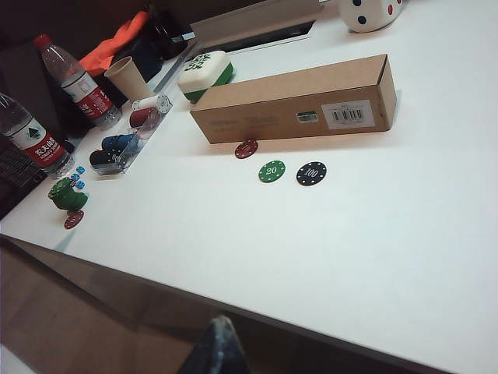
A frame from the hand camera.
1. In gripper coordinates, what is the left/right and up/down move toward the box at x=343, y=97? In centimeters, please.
You'd move 10.9cm right and 5.0cm down.
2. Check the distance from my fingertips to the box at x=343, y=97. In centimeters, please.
37.6cm, roughly.
